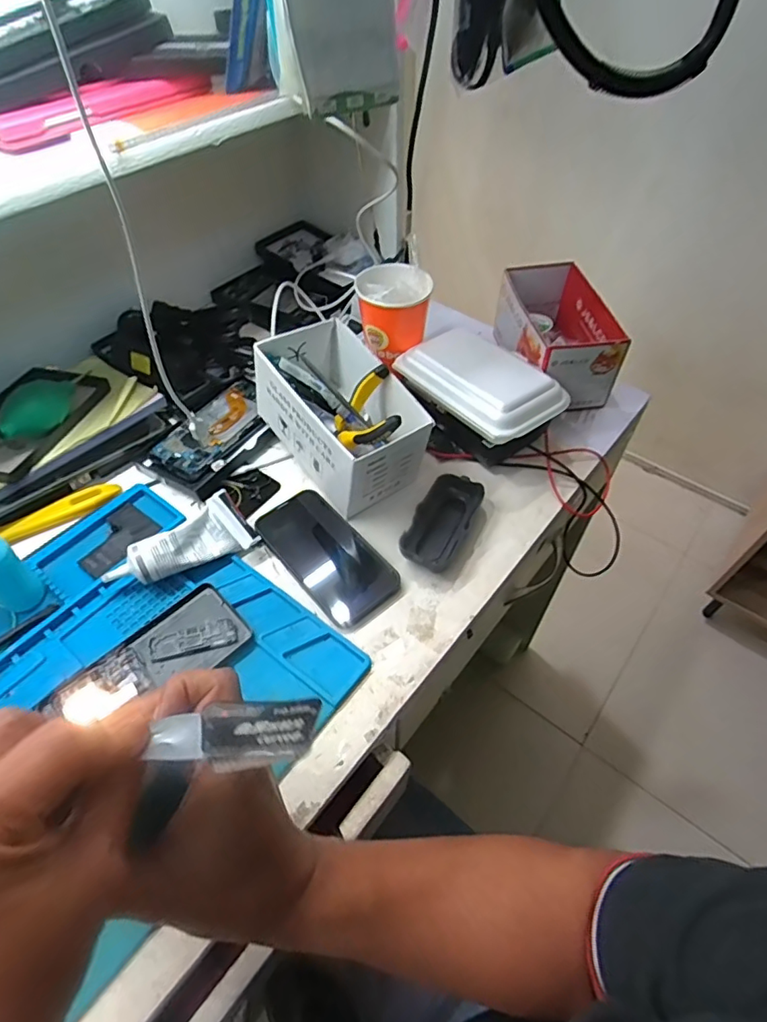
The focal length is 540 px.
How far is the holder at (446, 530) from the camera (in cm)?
54.1
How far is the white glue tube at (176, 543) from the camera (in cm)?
50.2
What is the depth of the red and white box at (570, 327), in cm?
66.7
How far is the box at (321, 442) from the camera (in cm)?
56.4
